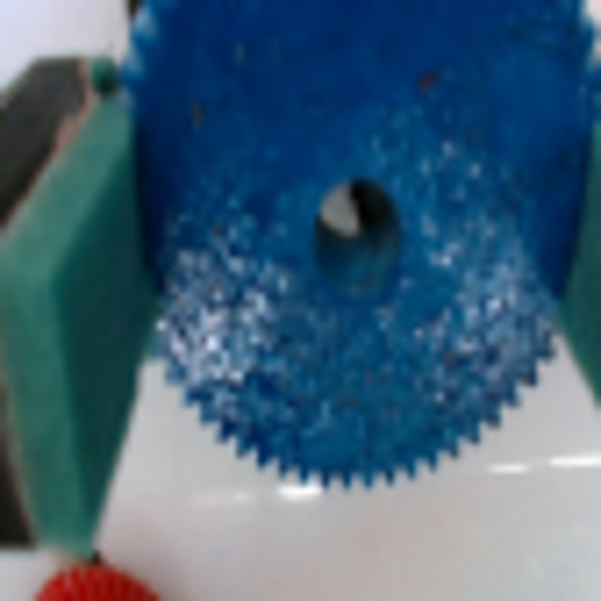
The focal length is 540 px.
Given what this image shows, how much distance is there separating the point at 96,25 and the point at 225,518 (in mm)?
319

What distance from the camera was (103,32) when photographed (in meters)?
0.287

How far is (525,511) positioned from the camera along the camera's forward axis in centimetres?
33.7

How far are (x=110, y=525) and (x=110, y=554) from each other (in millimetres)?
22

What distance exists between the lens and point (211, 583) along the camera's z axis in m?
0.335

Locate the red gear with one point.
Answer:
(82, 583)

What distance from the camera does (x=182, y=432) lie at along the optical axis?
332mm

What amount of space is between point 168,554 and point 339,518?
0.118 metres

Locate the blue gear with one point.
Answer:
(339, 304)

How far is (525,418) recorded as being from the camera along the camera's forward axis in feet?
1.115

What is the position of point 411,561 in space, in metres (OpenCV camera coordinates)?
(0.074, 0.177, 0.339)

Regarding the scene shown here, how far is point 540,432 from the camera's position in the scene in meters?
0.338

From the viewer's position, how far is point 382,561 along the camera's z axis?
1.109 feet

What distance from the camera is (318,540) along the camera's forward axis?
1.094 ft

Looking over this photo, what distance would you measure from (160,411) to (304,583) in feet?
0.498

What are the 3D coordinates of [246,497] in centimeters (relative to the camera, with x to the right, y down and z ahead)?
(-3.6, 12.5, 33.0)
